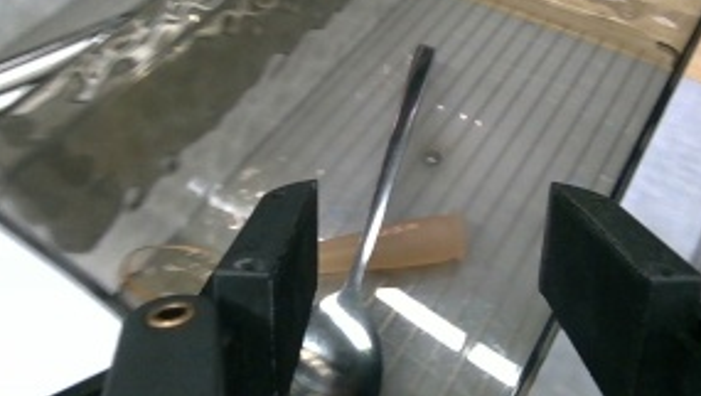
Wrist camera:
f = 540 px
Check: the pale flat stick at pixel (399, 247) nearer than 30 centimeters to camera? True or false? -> True
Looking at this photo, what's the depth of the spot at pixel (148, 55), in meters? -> 0.210 meters
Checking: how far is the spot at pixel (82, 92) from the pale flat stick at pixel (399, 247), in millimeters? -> 131 millimeters
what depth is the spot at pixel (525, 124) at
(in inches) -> 9.5 inches
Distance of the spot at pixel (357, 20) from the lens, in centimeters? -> 29.1 centimeters
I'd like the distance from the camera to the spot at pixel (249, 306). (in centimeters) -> 7.3 centimeters
